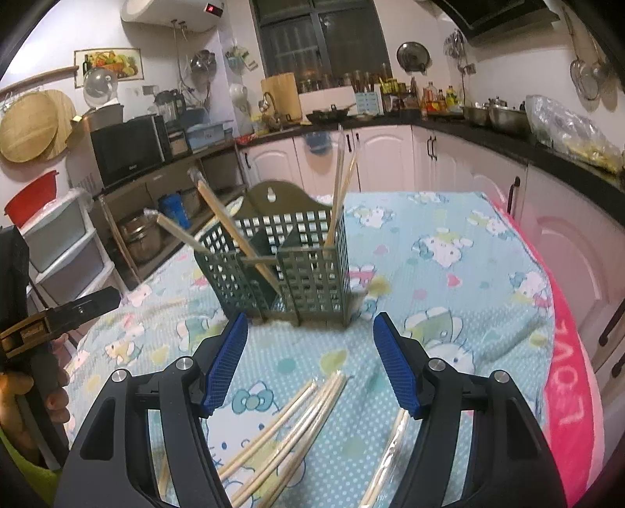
Operator: Need to know how much deeper the spot at pixel (203, 70) is than the spot at pixel (454, 283). Answer in meters.
Robot: 1.10
Operator: Need to know how much deeper the spot at pixel (387, 57) is than the spot at pixel (421, 128). Answer in meters.
Robot: 0.34
Operator: Need to know how much deeper the spot at pixel (235, 125) is than the spot at pixel (446, 333). Answer in meters.
Robot: 1.47
Operator: Quick one: depth of the spot at pixel (234, 59) in meters?
Robot: 1.50
Operator: Can you measure the spot at pixel (446, 333) to the spot at pixel (454, 283) in meters?
Robot: 0.09
Operator: How far are the spot at pixel (203, 70) and the spot at pixel (234, 59) from each other in meters?
Robot: 0.31
Operator: In the actual world, the spot at pixel (387, 57) is how far from the spot at pixel (421, 128) in meters?
Robot: 1.05
